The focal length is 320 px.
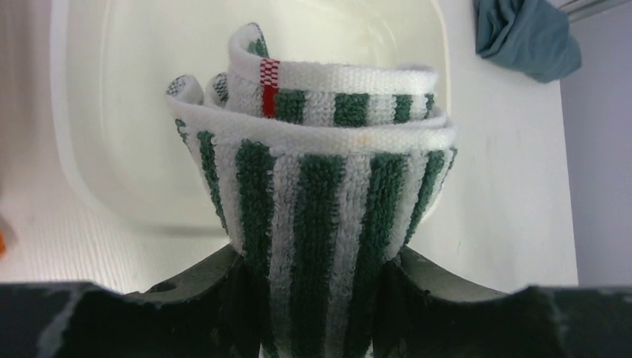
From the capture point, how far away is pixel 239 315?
8.6 centimetres

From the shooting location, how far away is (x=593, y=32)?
24.82 inches

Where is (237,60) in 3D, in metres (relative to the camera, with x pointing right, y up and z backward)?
(-0.021, 0.030, -0.080)

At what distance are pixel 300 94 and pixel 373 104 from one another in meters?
0.018

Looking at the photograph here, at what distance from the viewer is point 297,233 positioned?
0.268 feet

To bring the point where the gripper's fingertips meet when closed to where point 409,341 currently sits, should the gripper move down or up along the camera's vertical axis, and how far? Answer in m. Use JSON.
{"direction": "down", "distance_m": 0.017}

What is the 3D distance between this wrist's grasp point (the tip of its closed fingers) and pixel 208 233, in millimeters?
198

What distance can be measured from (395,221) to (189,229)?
26.5 cm

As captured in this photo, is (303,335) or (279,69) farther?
(303,335)

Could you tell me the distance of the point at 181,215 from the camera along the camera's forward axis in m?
0.300

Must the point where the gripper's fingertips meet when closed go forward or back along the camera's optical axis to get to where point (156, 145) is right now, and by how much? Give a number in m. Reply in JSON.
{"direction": "forward", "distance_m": 0.140}

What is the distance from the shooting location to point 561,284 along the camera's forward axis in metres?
0.654

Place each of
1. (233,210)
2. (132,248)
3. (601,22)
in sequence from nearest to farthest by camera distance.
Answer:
1. (233,210)
2. (132,248)
3. (601,22)

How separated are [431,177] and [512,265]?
1.949 ft

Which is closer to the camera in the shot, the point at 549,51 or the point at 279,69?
the point at 279,69

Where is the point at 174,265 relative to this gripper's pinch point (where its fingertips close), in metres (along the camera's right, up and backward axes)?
(-0.134, -0.061, -0.149)

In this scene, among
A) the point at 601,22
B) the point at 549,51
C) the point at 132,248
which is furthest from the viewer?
the point at 601,22

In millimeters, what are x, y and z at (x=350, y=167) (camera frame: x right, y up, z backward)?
(7, 3, -74)

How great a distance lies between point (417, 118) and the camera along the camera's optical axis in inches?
3.40

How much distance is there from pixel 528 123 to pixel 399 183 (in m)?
0.636

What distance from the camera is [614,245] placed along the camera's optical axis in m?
0.669

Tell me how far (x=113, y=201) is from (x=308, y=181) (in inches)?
9.94

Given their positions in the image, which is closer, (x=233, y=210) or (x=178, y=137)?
(x=233, y=210)

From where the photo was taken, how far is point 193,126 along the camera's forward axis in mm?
79

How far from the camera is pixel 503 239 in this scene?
1.814ft

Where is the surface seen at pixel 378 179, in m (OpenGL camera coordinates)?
(0.013, 0.000, -0.076)
